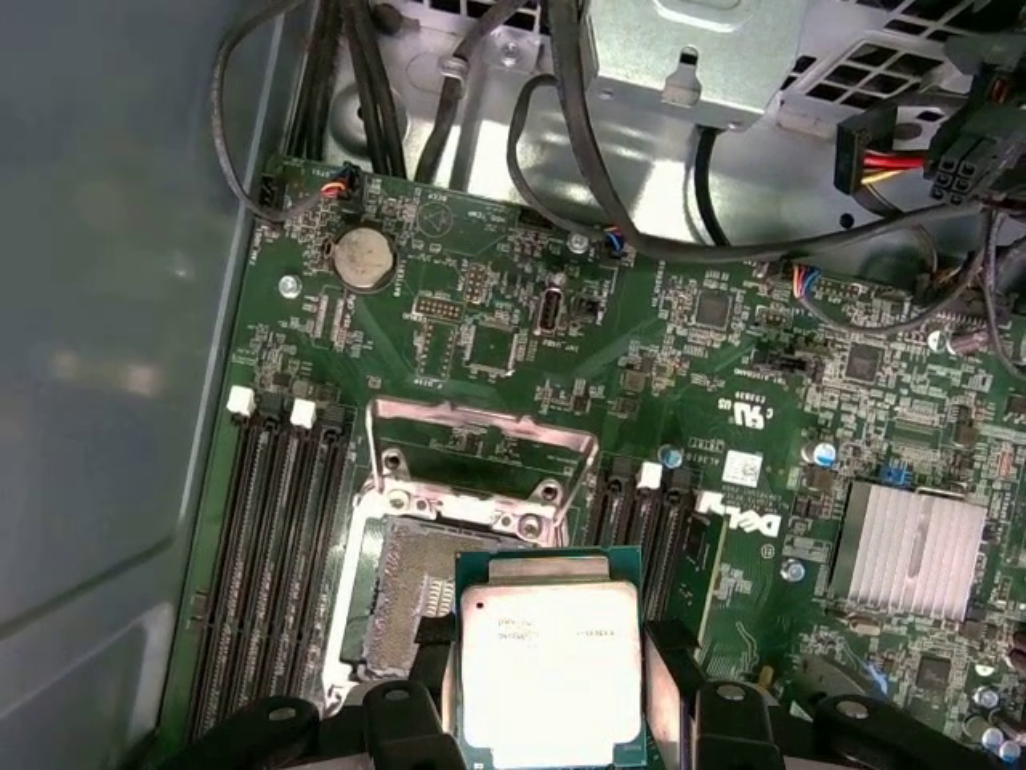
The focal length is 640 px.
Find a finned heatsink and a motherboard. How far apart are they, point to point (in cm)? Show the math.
Finned heatsink: pixel (906, 552), depth ≈ 21.9 cm
Motherboard: pixel (810, 480), depth ≈ 22.7 cm
Difference in the image plane ≈ 3.9 cm
Depth difference = 22.7 - 21.9 = 0.8 cm
Distance = √(difference in the image plane² + depth difference²) = √(3.9² + 0.8²) = 4.0 cm
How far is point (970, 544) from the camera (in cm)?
21.7
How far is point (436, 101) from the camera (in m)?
0.236
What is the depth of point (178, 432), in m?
0.200
